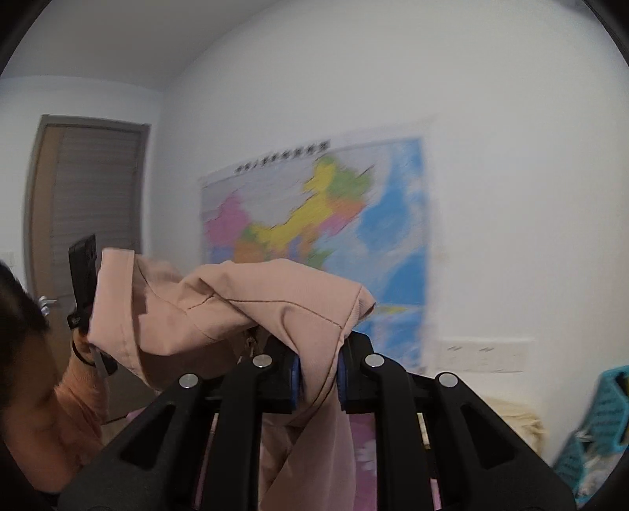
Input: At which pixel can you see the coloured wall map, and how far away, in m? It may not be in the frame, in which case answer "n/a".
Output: x=322, y=236, 0.646 metres
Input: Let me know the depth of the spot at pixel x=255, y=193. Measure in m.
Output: I'd say 0.741 metres.
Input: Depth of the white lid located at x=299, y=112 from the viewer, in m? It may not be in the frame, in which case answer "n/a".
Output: n/a
